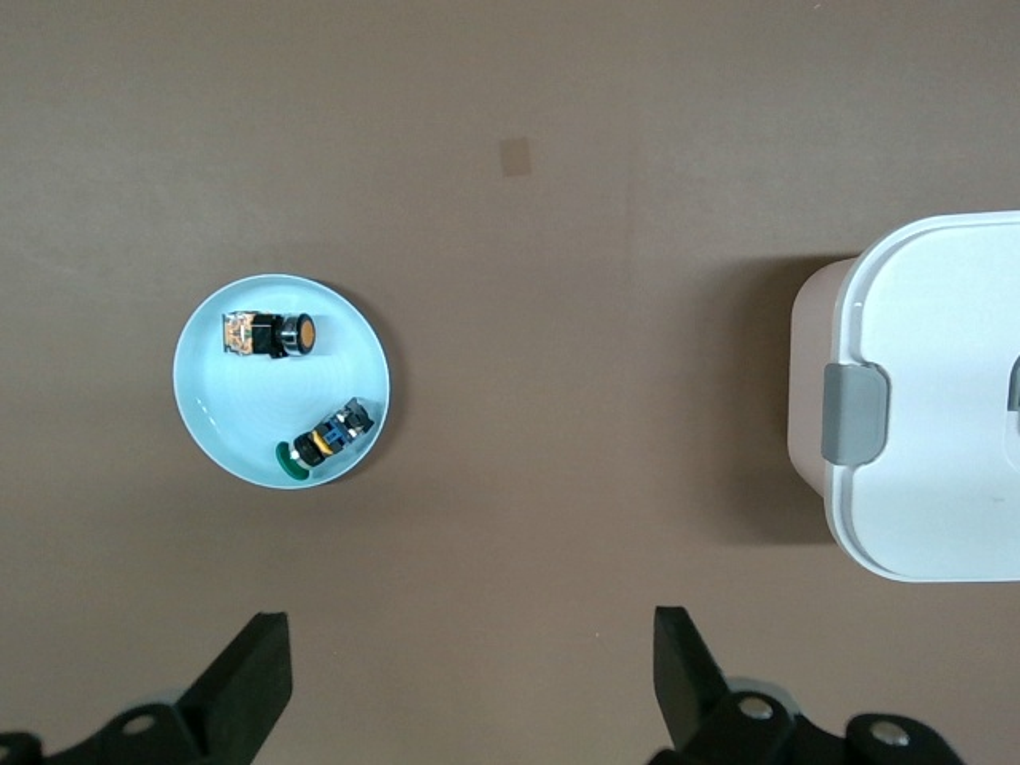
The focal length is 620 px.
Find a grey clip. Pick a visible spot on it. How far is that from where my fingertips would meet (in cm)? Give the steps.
Where the fingertips would meet: pixel (476, 623), depth ≈ 16.4 cm
Grey clip: pixel (861, 415), depth ≈ 37.8 cm
Ahead = object depth − fingertip depth = 37.8 − 16.4 = 21.4 cm
Right of the fingertips ≈ 22.4 cm
Down from the fingertips ≈ -4.6 cm
Straight-line distance = √(ahead² + right² + down²) = √(21.4² + 22.4² + (-4.6)²) = 31.3 cm
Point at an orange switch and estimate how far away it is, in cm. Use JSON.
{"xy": [273, 338], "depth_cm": 50.4}
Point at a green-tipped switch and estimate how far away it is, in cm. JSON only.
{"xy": [329, 443], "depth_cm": 51.0}
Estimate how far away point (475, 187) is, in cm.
51.0
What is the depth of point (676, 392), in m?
0.54
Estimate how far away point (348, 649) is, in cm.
58.3
